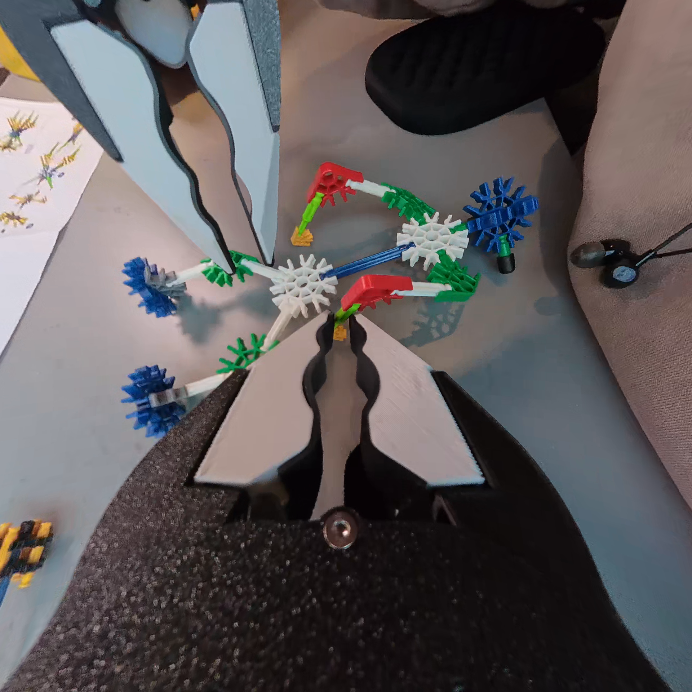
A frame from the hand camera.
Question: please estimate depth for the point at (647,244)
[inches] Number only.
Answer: 5.0

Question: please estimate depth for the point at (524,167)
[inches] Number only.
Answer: 8.1

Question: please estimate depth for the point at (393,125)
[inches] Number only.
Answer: 9.5

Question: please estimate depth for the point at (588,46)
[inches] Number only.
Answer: 8.8

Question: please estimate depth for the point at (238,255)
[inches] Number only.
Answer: 6.9

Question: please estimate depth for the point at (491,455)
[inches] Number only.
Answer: 2.8

